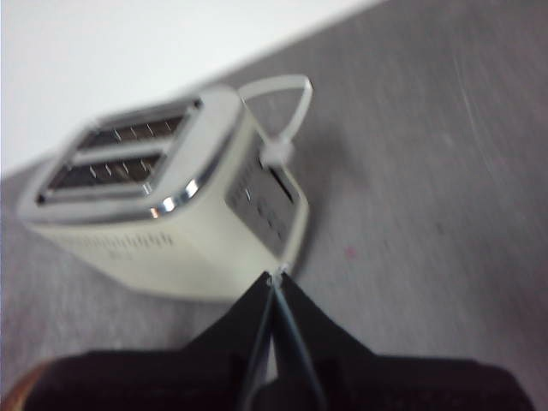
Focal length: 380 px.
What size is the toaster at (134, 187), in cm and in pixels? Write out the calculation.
Real size ~ 28.4 cm
Edges: (26, 187), (299, 187)
Size in pixels = 299 - 26 = 273 px
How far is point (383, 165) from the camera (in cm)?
45.0
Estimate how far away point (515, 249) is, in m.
0.332
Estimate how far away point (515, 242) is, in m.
0.336
